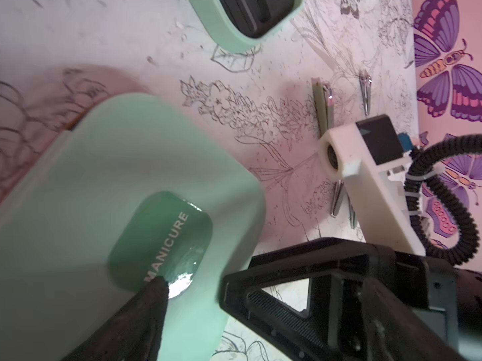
### In the left-right direction, how far is the clipper from the fingers? Use centimetres. Reply in plain English.
Seen from the wrist camera, the clipper is offset from the fingertips by 5.7 cm to the right.

### Along the approach vector, what's the offset from the TCP to the clipper? Use centimetres. Reply in plain English.
Counting only the direction the gripper points, the clipper is ahead of the jaw tips by 16.6 cm.

### need to line up on the dark green label, how much each way
Use centimetres. Reply in plain English.
The lateral and vertical move bringing the gripper in line with the dark green label is 4.8 cm to the left and 1.3 cm up.

### Please estimate how far the dark green label lies ahead of the gripper tips along its pointing axis. Use centimetres. Reply in plain English.
The axial distance from the jaws to the dark green label is 1.6 cm.

### In its own camera frame, must the tool tip rise or drop to point straight at the clipper? Reply in plain English.
To face the clipper head-on, the arm should shift in its camera frame up.

